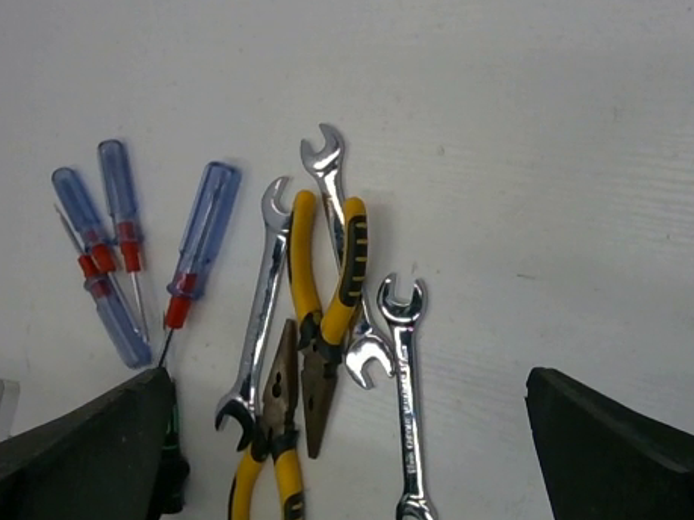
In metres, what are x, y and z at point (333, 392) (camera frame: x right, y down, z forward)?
(-0.008, 0.080, 0.358)

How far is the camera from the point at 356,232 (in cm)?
32.9

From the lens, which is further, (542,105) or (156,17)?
(156,17)

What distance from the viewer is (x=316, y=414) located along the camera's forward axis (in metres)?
0.357

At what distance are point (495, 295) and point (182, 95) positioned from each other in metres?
0.266

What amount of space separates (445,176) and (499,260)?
2.16 inches

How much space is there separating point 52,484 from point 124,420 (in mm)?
29

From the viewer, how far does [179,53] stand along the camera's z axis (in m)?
0.431

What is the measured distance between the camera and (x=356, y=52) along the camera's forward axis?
35.3 cm

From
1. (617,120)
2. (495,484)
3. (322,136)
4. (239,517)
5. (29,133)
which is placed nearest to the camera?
(617,120)

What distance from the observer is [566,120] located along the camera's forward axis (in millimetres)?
289

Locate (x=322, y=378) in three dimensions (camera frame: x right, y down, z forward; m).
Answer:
(-0.014, 0.071, 0.352)

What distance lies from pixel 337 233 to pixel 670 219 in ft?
0.574

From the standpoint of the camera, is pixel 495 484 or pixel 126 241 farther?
pixel 126 241

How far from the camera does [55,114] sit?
51.1 centimetres

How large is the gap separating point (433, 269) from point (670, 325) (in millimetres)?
119

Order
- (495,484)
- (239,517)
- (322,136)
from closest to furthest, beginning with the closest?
(495,484) < (322,136) < (239,517)

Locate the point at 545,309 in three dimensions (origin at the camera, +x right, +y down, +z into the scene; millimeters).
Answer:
(99, 25, 294)

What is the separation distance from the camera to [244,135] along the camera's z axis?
0.398 m

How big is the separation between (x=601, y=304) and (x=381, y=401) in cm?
13.4

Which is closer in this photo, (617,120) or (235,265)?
(617,120)

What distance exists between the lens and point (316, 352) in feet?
1.156

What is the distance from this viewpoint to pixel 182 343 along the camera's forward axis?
0.431 m
